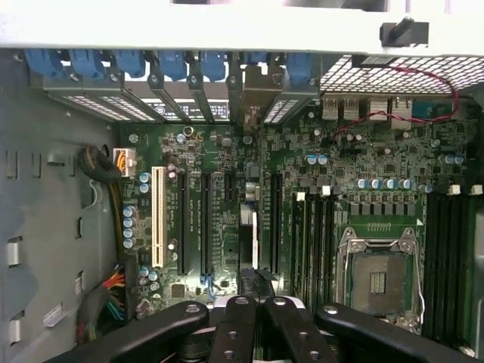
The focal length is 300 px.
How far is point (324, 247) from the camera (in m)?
0.269
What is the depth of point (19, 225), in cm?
14.8
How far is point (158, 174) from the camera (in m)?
0.252
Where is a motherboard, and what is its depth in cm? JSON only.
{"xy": [313, 200], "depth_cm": 26.3}
